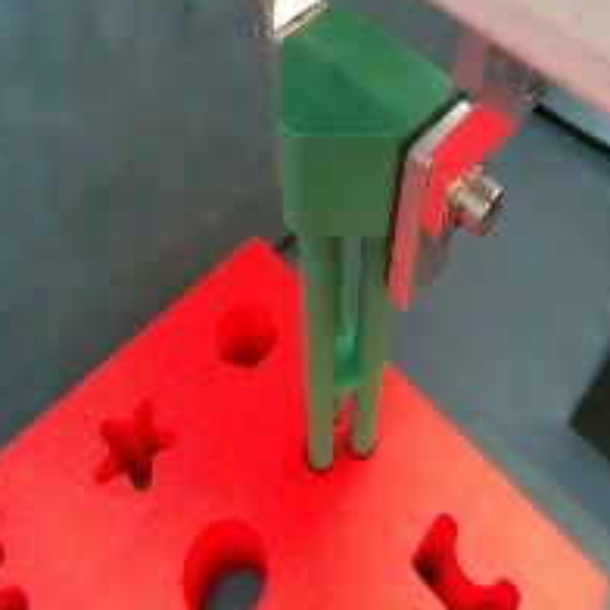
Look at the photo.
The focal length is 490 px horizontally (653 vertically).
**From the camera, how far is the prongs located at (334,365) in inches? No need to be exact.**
Measured from the camera, the prongs located at (334,365) are 7 inches away.

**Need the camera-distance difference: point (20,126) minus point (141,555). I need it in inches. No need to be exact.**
The extra depth of point (20,126) over point (141,555) is 3 inches.

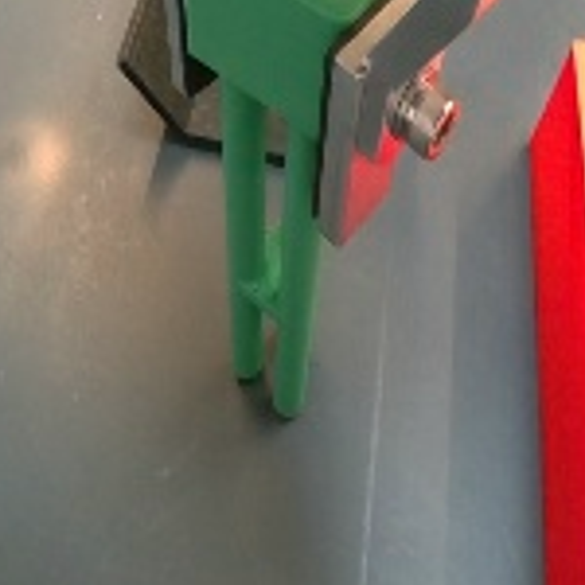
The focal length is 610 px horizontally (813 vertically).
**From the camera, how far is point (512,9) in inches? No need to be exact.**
Measured from the camera, point (512,9) is 13 inches away.

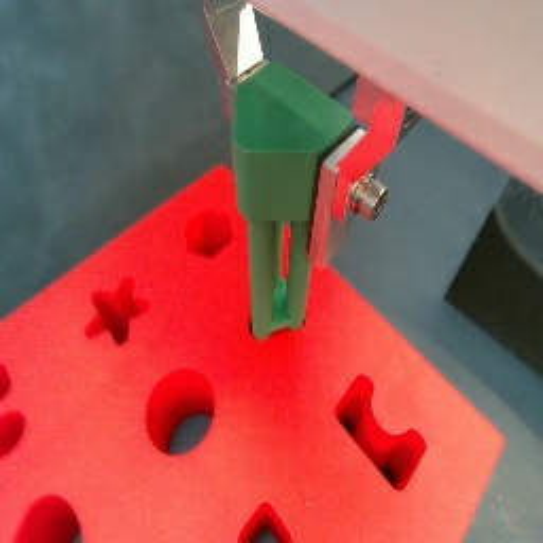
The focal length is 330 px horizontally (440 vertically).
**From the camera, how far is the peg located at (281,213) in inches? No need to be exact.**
Measured from the camera, the peg located at (281,213) is 5 inches away.

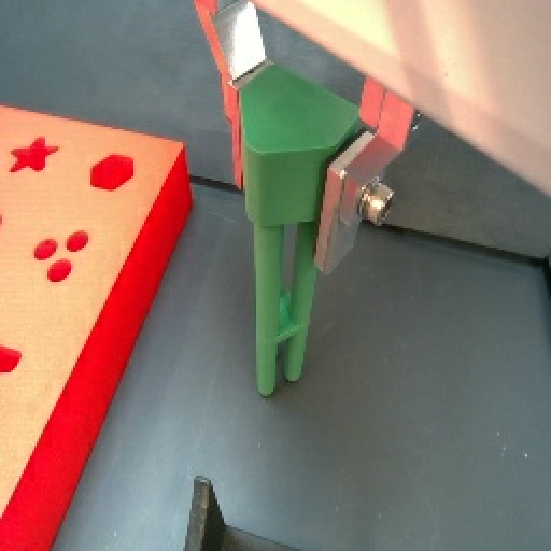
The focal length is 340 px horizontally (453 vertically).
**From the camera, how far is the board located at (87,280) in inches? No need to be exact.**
Measured from the camera, the board located at (87,280) is 8 inches away.

